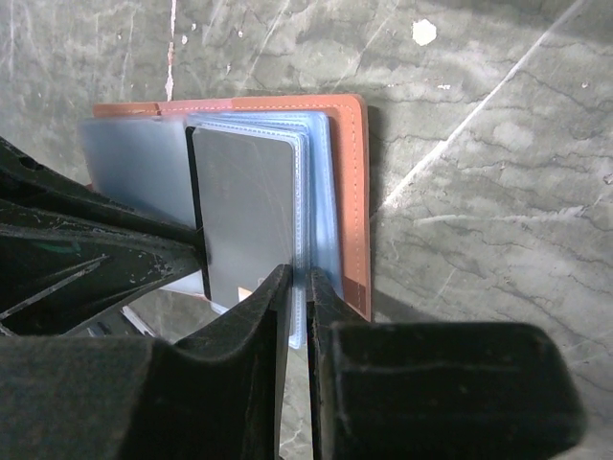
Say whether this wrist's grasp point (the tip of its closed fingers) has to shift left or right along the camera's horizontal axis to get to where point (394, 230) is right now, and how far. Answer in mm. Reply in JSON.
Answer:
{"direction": "right", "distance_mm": 32}

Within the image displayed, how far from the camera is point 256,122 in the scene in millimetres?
147

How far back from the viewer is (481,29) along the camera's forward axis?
10.1cm

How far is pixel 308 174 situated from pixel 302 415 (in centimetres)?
12.9

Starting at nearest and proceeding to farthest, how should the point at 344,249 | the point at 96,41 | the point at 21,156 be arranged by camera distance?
the point at 344,249 < the point at 21,156 < the point at 96,41

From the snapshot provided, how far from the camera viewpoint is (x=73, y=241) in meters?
0.148

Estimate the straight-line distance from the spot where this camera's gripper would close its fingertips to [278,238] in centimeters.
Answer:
1.8

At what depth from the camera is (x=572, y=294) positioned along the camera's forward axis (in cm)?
10.6

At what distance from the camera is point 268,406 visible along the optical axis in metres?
0.084

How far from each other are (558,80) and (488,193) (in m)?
0.033

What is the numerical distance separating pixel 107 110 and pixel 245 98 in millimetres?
96

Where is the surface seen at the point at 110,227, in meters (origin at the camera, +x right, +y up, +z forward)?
(-0.086, 0.000, 0.159)

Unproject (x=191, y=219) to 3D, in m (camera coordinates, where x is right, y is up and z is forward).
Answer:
(-0.059, 0.004, 0.181)

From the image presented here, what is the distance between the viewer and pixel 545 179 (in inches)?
4.02

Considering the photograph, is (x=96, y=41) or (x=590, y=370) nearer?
(x=590, y=370)

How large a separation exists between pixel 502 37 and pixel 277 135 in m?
0.076

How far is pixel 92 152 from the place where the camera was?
0.657 feet

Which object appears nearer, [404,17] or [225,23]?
[404,17]

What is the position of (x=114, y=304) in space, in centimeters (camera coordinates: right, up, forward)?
(-8.7, -3.3, 16.2)

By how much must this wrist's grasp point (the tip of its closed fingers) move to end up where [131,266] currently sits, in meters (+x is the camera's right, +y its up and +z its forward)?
(-0.074, 0.000, 0.010)

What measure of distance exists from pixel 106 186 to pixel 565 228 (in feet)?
0.691

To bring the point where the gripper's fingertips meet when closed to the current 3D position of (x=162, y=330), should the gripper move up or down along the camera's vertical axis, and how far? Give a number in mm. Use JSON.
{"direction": "down", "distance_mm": 54}

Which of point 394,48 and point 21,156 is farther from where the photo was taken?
point 21,156

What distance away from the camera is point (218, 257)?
180 millimetres

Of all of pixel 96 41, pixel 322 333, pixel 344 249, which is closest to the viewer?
pixel 322 333

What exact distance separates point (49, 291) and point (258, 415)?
12.6cm

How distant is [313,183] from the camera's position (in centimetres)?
14.0
